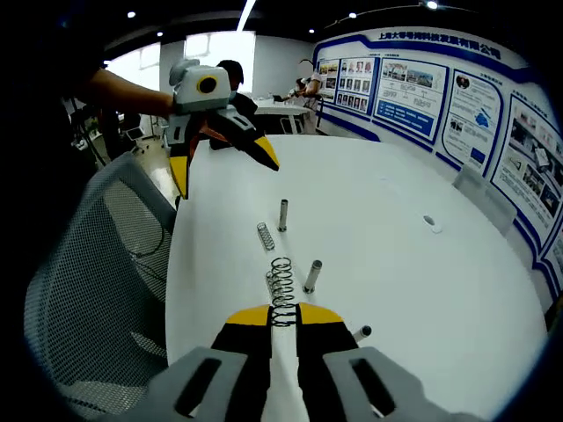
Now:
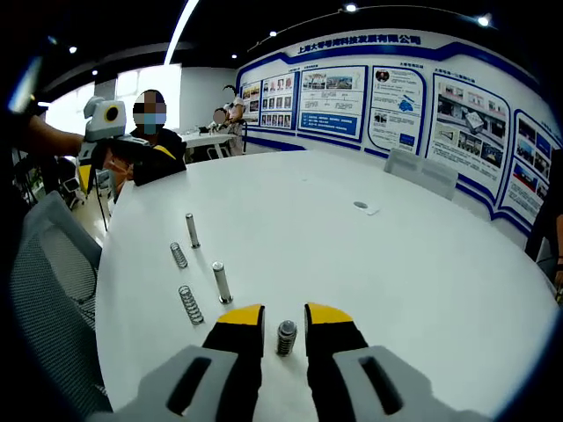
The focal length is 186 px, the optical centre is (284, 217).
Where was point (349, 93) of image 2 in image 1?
[429, 91]
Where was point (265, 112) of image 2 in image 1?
[341, 91]
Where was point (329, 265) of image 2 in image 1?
[395, 275]
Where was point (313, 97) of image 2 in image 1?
[392, 86]
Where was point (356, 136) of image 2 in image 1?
[430, 137]
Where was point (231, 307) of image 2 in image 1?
[311, 296]
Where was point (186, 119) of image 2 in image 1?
[260, 85]
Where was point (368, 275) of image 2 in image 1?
[421, 292]
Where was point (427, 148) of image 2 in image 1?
[495, 170]
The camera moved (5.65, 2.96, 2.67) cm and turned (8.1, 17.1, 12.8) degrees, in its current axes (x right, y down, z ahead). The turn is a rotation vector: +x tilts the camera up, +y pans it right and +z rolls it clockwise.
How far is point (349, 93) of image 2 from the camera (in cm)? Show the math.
Same point in image 1: (429, 91)
Lens distortion: too large to triangulate
Depth ≈ 189.8 cm
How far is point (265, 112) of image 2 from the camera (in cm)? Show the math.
Same point in image 1: (341, 91)
Lens distortion: too large to triangulate
Depth ≈ 333.8 cm
